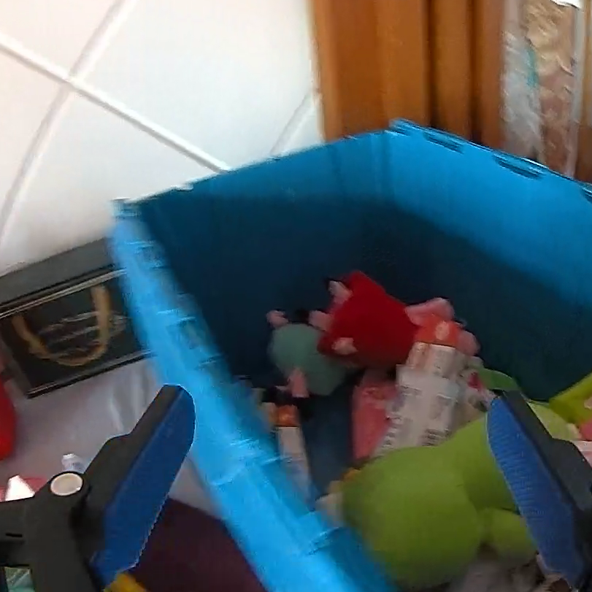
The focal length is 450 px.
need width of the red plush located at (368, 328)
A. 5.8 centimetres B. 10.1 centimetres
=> B
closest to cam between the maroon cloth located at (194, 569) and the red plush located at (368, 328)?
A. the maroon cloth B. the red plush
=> A
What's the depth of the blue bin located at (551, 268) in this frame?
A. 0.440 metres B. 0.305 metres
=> A
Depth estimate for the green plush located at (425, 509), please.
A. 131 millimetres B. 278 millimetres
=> B
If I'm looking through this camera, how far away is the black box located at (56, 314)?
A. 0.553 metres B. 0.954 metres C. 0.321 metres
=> A
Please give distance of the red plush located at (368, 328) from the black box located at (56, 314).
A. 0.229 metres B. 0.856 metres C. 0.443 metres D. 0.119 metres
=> C
